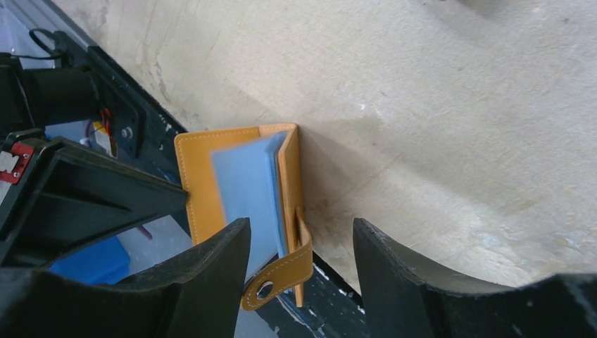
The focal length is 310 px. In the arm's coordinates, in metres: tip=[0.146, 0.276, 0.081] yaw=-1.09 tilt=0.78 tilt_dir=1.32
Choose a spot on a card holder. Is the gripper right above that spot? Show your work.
Card holder: pixel (284, 274)
Where the gripper would land: (366, 183)
Gap right in the picture ~ -0.004 m
Gap up in the picture ~ -0.024 m
Picture right, in the arm's axes = (cos(yaw), sin(yaw)) = (cos(-1.09), sin(-1.09)) = (0.462, -0.887)
Picture up, in the arm's axes = (-sin(yaw), cos(yaw)) = (0.887, 0.462)
Move = gap right * picture right + gap up * picture up = -0.004 * (0.462, -0.887) + (-0.024) * (0.887, 0.462) = (-0.023, -0.008) m
Goal = tip + move = (0.146, 0.276) + (-0.023, -0.008) = (0.123, 0.268) m
Distance to move = sqrt((-0.023)**2 + (-0.008)**2) = 0.024 m
Lined up (within 0.02 m)? 0.024 >= 0.02, so no
